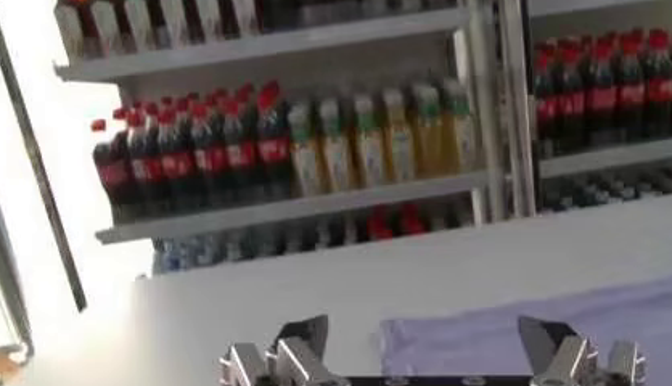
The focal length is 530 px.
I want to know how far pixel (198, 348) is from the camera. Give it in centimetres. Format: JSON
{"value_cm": 58.5}
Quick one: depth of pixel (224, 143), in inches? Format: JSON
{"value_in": 43.9}
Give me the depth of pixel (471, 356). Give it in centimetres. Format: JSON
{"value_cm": 46.7}
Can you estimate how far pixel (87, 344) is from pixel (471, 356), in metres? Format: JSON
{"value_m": 0.448}
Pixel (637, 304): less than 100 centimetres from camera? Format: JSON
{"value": true}
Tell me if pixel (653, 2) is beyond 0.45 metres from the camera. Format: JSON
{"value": true}
